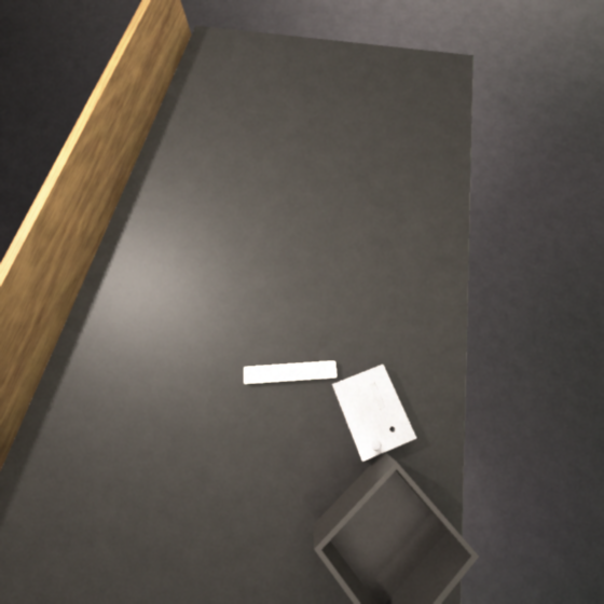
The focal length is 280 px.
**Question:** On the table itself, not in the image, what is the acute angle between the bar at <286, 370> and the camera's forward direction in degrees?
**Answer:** About 90 deg

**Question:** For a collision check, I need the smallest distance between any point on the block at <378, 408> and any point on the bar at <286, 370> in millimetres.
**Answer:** About 10 mm

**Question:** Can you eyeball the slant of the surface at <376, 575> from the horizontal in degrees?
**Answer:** About 0 deg

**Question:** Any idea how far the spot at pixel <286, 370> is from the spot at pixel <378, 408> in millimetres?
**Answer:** About 180 mm

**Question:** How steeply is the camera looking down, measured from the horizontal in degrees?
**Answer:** About 73 deg

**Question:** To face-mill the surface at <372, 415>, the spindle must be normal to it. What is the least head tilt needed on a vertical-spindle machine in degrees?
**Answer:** About 0 deg

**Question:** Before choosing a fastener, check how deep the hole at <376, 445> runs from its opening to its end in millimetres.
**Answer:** About 11 mm

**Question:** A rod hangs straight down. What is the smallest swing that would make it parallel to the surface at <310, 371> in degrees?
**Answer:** About 90 deg

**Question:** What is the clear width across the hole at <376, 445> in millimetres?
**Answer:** About 19 mm

